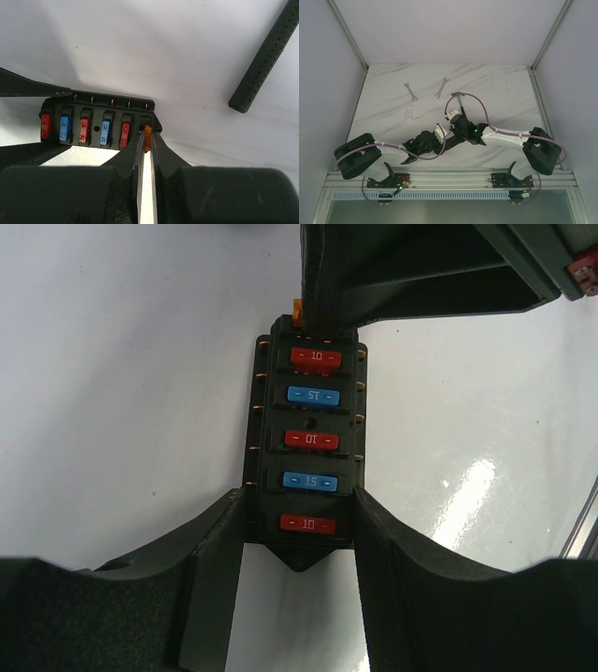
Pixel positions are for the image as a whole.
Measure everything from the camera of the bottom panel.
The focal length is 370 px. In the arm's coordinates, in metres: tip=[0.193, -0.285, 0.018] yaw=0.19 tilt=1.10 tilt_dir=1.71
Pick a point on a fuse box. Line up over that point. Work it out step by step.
Fuse box: at (309, 440)
Going straight down, the gripper lands at: (283, 493)
Gap right in the picture ≈ 0.008 m
Gap up in the picture ≈ 0.018 m
Picture right, in the arm's axes = (cos(yaw), sin(yaw)) = (cos(0.19), sin(0.19)) = (0.982, 0.189)
Picture up, in the arm's axes = (-sin(yaw), cos(yaw)) = (-0.189, 0.982)
Move = gap right × picture right + gap up × picture up = 0.008 × (0.982, 0.189) + 0.018 × (-0.189, 0.982) = (0.004, 0.019) m
Goal = tip + move = (0.193, -0.285) + (0.004, 0.019) = (0.197, -0.266) m
Length of the move = √(0.004² + 0.019²) = 0.019 m
Lined up to begin with (within 0.02 m)? 0.019 < 0.02, so yes
